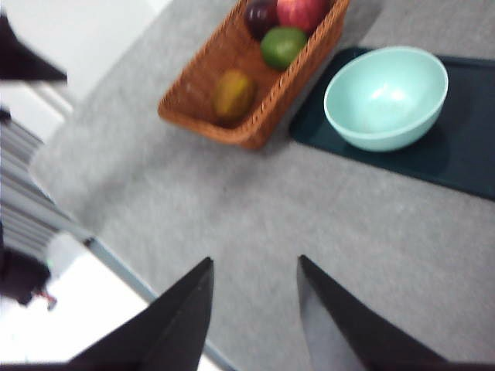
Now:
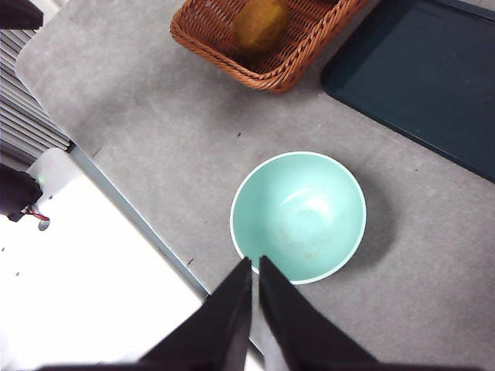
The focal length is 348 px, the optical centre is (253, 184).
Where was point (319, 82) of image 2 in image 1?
[289, 134]
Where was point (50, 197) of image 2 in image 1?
[58, 277]
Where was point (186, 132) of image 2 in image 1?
[178, 196]
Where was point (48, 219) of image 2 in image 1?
[55, 300]
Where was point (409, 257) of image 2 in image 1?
[392, 271]
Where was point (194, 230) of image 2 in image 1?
hidden
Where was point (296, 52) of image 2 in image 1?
[260, 109]
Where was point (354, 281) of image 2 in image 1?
hidden
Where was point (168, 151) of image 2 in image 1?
[164, 216]
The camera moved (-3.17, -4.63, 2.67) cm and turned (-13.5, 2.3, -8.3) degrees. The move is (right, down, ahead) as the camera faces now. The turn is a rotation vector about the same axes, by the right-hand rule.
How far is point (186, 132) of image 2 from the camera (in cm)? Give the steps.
Match in image 1: (178, 196)
Lens distortion: small
Corrected for the turn = (178, 196) rotated by (13.5, -2.3, 8.3) degrees = (166, 101)
Shift in y = 101 - 132 = -31 px
Pixels from centre = 101 - 184 = -83 px
Depth = (focal length · move down - pixels from centre · move ahead) / shift = (348 · (-4.63) - (-83) · 2.67) / (-31) = (-1611.24 - (-221.61)) / (-31) = -1389.63 / (-31) = 44.8 cm
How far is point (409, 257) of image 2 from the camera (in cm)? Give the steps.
Match in image 1: (392, 271)
Lens distortion: small
Corrected for the turn = (392, 271) rotated by (13.5, -2.3, 8.3) degrees = (364, 204)
Shift in y = 204 - 257 = -53 px
Pixels from centre = 204 - 184 = 20 px
Depth = (focal length · move down - pixels from centre · move ahead) / shift = (348 · (-4.63) - 20 · 2.67) / (-53) = (-1611.24 - 53.4) / (-53) = -1664.64 / (-53) = 31.4 cm
